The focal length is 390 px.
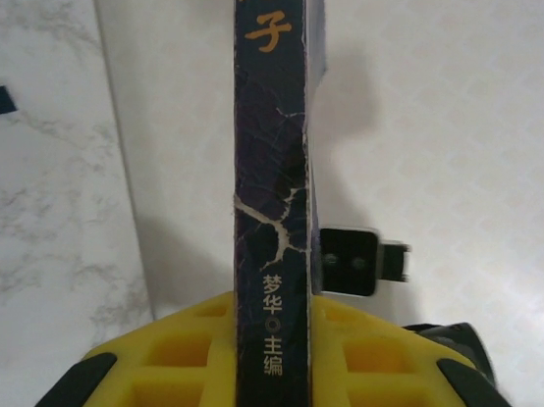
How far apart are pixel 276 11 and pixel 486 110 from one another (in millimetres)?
579

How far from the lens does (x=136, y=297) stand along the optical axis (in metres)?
0.547

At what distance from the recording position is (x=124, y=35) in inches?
22.56

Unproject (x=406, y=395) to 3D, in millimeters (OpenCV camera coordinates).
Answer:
(21, 29, 59)

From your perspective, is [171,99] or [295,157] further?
[171,99]

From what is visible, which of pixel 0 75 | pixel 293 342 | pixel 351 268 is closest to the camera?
pixel 293 342

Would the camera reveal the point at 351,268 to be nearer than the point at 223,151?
Yes

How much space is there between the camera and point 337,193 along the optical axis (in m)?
0.578

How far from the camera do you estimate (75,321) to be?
16.15 inches

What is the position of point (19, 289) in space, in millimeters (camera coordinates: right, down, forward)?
(-225, 77, 341)

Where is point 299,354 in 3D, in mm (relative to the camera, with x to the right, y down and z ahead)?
(4, 24, 62)

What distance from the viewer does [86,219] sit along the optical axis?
1.487ft

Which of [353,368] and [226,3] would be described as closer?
[353,368]

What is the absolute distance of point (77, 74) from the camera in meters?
0.468

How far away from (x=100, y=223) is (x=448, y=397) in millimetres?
491

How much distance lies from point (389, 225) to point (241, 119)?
0.550m

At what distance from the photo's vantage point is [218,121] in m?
0.577

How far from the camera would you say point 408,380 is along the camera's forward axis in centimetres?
5.9

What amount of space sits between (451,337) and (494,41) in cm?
44.5

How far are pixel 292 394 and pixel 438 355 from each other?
2.6cm

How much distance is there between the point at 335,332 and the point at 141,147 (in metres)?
0.574

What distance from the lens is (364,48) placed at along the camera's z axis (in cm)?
54.3

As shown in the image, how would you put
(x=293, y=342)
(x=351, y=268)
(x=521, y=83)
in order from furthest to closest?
(x=521, y=83)
(x=351, y=268)
(x=293, y=342)
